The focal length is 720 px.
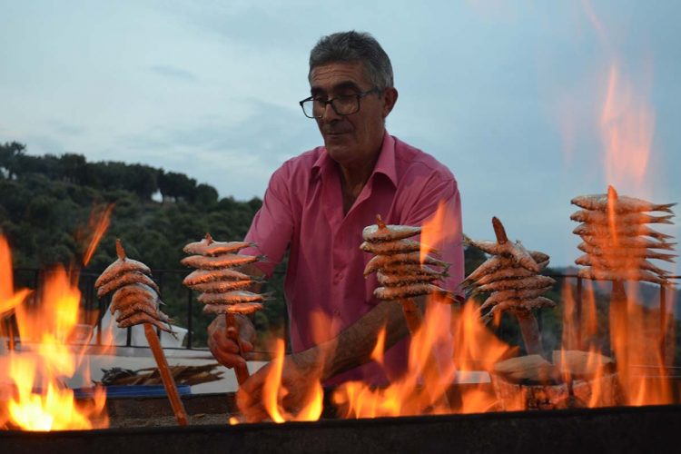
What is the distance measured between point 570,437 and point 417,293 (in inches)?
21.0

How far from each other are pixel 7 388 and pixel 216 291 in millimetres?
1082

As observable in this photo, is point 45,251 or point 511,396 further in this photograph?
point 45,251

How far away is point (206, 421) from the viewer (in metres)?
2.64

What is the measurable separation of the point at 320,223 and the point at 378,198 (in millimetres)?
328

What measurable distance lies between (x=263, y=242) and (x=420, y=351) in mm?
1671

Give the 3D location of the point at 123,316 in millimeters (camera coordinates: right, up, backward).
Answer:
(-649, -268, -2150)

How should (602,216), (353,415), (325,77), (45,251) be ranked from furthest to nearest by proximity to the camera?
(45,251), (325,77), (353,415), (602,216)

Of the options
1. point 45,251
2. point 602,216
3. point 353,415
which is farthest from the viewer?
point 45,251

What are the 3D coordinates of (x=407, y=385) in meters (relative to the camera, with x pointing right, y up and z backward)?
(0.24, -0.57, -2.57)

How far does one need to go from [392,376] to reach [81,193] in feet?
79.9

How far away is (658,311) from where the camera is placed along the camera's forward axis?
3.99 m

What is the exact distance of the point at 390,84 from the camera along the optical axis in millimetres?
3682

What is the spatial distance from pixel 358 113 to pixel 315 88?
0.24m

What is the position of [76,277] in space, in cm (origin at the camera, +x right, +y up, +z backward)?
(-379, -72, -1032)

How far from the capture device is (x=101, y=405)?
2604 mm

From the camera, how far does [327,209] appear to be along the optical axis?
368 cm

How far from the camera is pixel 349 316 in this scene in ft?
11.6

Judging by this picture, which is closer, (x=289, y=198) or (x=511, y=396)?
(x=511, y=396)

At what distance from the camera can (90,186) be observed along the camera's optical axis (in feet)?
89.7

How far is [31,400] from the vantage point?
7.99 ft

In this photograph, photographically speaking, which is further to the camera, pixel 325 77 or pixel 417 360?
pixel 325 77

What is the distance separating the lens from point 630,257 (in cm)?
195
